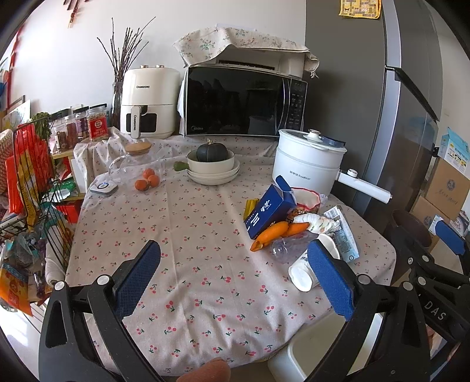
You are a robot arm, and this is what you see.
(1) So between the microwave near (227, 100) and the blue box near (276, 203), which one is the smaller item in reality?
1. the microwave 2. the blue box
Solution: 2
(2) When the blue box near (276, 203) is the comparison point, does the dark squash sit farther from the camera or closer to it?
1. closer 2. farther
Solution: 2
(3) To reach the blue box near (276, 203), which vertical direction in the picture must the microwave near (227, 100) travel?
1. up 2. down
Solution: 2
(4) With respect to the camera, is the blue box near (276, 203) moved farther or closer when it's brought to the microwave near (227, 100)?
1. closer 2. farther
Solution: 2
